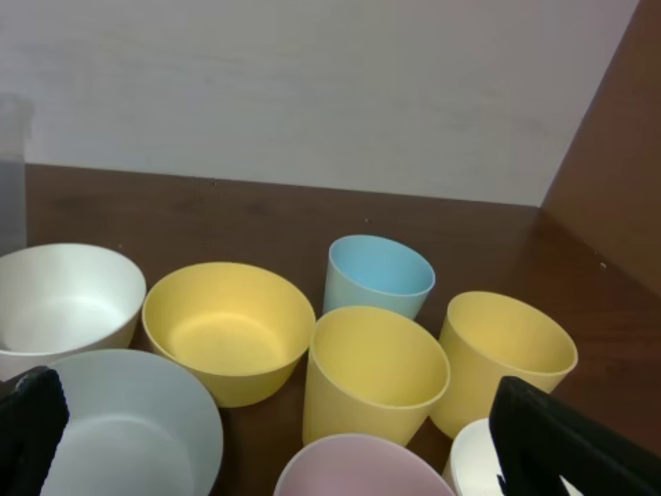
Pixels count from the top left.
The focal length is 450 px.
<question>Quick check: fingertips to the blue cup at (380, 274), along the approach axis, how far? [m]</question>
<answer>0.240</answer>
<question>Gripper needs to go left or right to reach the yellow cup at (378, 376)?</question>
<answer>right</answer>
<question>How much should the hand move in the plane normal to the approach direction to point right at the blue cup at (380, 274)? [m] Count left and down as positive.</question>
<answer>(-0.085, 0.096)</answer>
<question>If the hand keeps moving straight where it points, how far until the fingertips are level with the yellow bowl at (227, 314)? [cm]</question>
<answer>23.8</answer>
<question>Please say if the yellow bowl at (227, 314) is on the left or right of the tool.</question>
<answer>left</answer>
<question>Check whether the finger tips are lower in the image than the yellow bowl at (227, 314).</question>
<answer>yes</answer>
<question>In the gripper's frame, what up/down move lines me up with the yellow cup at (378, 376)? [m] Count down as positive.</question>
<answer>0.122</answer>
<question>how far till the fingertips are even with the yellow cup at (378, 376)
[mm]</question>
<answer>152</answer>
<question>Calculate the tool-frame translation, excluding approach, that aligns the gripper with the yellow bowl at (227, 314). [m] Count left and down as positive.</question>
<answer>(0.037, 0.132)</answer>
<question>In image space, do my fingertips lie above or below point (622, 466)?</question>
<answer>above</answer>
